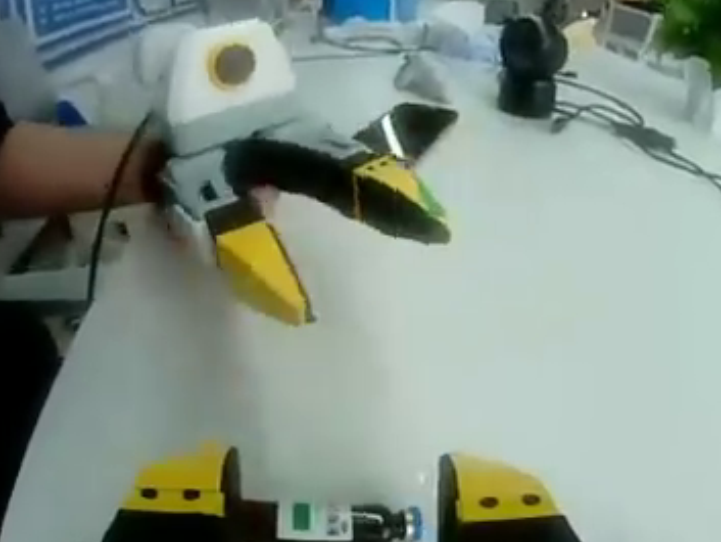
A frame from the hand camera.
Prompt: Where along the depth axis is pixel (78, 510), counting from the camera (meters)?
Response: 0.140 meters

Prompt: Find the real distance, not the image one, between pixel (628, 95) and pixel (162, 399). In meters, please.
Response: 0.910 meters

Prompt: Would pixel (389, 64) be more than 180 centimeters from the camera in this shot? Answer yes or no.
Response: no

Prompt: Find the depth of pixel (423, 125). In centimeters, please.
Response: 44.9 centimeters

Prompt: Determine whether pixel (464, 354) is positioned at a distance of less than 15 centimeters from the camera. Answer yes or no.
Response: no

